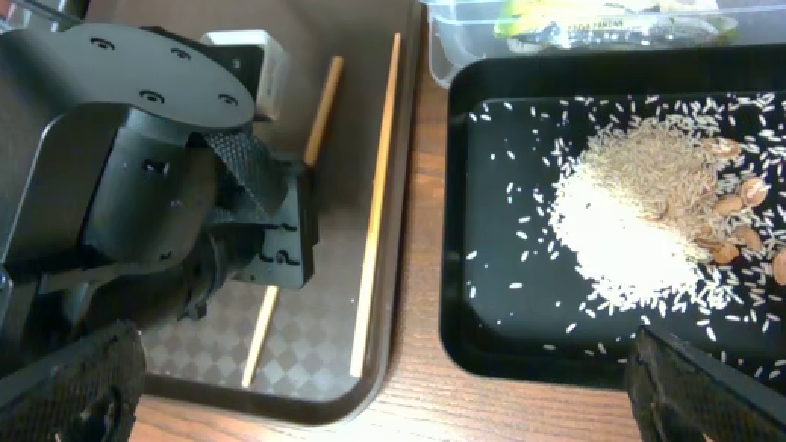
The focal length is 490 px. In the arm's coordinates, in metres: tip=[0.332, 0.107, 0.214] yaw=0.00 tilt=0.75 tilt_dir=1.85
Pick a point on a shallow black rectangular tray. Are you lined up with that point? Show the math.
Shallow black rectangular tray: pixel (499, 324)
Going straight down, the gripper lands at: (468, 347)
Gap right in the image: about 0.018 m
Gap up in the image: about 0.013 m
Image right, in the arm's axes = (cos(yaw), sin(yaw)) = (cos(0.00), sin(0.00)) = (1.000, 0.000)
Image up, in the arm's axes = (-sin(yaw), cos(yaw)) = (0.000, 1.000)
Move = gap right * image right + gap up * image up = 0.018 * (1.000, 0.000) + 0.013 * (0.000, 1.000) = (0.018, 0.013) m
New position = tip + move = (0.332, 0.107) + (0.018, 0.013) = (0.350, 0.120) m
Length of the move = sqrt(0.018^2 + 0.013^2) = 0.022 m
Lined up (within 0.02 m)? 0.022 >= 0.02, so no
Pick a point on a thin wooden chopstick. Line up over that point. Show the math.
Thin wooden chopstick: pixel (364, 306)
Going straight down, the gripper lands at: (468, 347)
Gap right in the image: about -0.065 m
Gap up in the image: about 0.024 m
Image right, in the arm's axes = (cos(yaw), sin(yaw)) = (cos(0.00), sin(0.00)) = (1.000, 0.000)
Image up, in the arm's axes = (-sin(yaw), cos(yaw)) = (0.000, 1.000)
Move = gap right * image right + gap up * image up = -0.065 * (1.000, 0.000) + 0.024 * (0.000, 1.000) = (-0.065, 0.024) m
New position = tip + move = (0.332, 0.107) + (-0.065, 0.024) = (0.267, 0.131) m
Length of the move = sqrt((-0.065)^2 + 0.024^2) = 0.069 m
Lined up before the move (within 0.02 m)? 0.069 >= 0.02, so no
